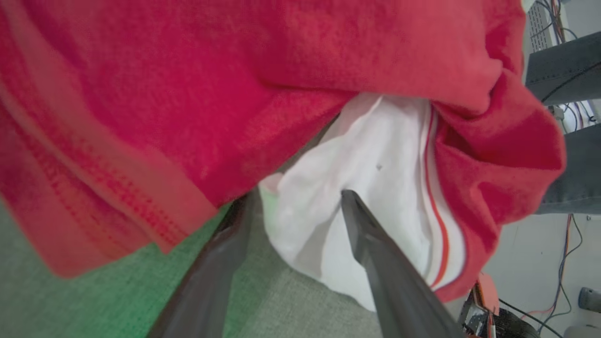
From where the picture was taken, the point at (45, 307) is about 7.3 cm away.
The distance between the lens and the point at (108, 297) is 8.0 cm.
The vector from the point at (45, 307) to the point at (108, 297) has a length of 1.9 cm.
